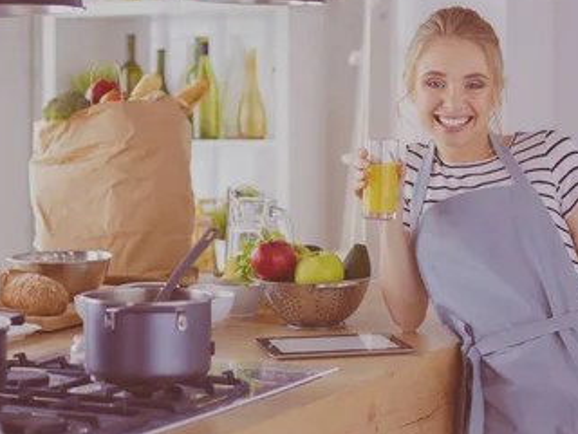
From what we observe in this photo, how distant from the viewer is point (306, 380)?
2.04 meters

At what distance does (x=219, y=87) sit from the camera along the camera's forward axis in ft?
14.7

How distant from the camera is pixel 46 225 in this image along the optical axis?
2.98 metres

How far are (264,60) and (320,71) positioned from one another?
0.28 m

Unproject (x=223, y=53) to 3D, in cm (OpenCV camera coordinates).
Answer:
(-22, -54, 452)

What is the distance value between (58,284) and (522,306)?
841 mm

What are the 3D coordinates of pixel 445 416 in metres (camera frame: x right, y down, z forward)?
(0.27, 0.35, 2.40)

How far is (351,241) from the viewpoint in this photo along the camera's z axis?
3.91 metres

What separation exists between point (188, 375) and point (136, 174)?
1157 mm

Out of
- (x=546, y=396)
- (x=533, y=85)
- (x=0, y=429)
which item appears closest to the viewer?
(x=0, y=429)

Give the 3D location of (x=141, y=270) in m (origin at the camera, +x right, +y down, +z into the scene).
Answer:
(-0.32, 0.11, 2.93)

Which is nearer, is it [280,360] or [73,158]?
[280,360]

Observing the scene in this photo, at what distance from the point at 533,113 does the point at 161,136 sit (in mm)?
1136

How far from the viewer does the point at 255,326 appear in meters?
2.62

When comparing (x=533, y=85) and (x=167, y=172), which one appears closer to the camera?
(x=167, y=172)

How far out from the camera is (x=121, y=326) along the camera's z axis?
177cm

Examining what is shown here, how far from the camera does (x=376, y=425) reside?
83.1 inches

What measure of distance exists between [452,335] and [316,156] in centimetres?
183

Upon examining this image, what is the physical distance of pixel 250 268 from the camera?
2701 millimetres

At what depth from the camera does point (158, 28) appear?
4700 millimetres

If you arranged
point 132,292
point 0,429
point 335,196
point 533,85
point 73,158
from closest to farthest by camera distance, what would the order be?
point 0,429
point 132,292
point 73,158
point 533,85
point 335,196

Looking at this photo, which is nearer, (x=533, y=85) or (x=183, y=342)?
(x=183, y=342)

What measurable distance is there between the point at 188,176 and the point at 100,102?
0.25 meters
